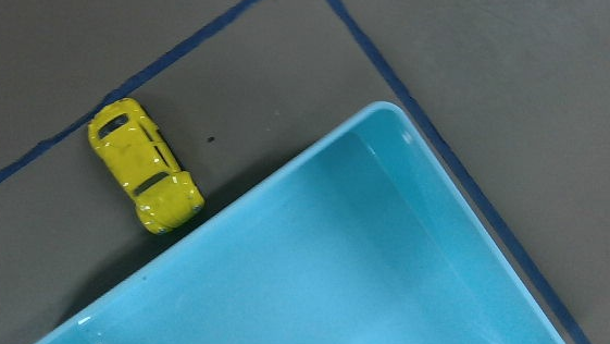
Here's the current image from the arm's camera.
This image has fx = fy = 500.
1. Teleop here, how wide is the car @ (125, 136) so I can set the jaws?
4.5 cm
